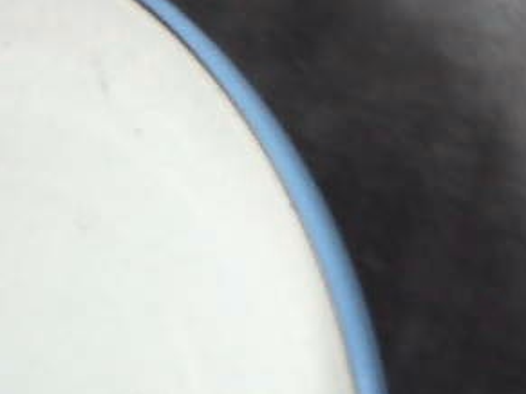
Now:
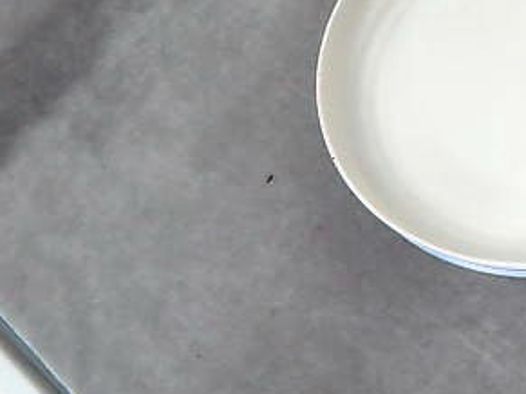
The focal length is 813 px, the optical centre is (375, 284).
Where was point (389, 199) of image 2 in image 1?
out of view
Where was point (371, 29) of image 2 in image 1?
out of view
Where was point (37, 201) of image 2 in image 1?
out of view
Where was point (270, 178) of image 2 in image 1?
out of view
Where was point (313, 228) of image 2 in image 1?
out of view
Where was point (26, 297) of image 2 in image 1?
out of view
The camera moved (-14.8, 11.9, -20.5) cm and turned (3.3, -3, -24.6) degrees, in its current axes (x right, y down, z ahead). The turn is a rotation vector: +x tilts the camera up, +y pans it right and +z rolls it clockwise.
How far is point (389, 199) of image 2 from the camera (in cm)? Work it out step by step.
In image 1: out of view, so can't triangulate
Estimated depth: about 37.6 cm
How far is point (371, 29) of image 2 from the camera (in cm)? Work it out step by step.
In image 1: out of view, so can't triangulate
Estimated depth: about 41.1 cm
